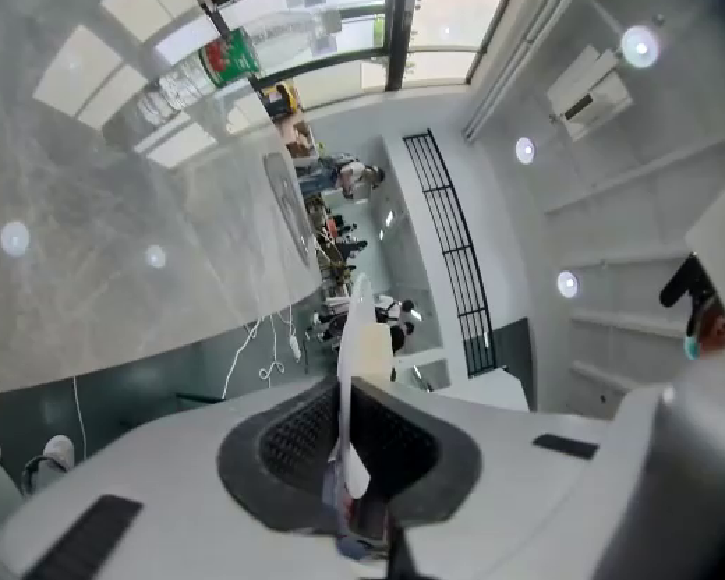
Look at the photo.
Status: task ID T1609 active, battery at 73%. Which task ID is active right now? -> The active task ID is T1609.
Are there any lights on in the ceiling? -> Yes, several are on.
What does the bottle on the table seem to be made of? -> Clear plastic.
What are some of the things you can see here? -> I can see a clear bottle with a green label, a shiny table, a black railing, white cables, ceiling lights, people in the background and a gripper.
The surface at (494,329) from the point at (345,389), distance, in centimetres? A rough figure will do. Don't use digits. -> Five hundred ninety-three centimetres.
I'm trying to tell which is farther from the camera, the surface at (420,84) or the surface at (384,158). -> The surface at (384,158).
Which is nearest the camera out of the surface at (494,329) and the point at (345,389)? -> The point at (345,389).
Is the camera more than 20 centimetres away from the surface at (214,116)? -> Yes.
